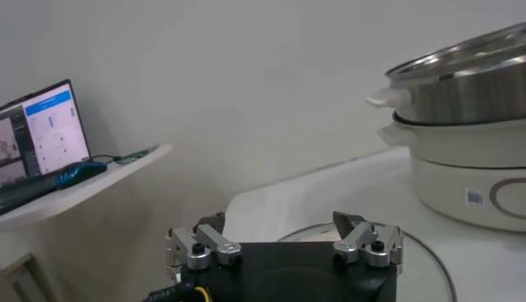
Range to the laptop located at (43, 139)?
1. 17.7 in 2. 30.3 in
2
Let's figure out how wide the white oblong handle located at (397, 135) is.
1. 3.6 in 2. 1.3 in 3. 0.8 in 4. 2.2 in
2
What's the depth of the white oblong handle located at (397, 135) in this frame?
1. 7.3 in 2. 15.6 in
2
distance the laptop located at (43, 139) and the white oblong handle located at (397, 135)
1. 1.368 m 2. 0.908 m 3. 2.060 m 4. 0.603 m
2
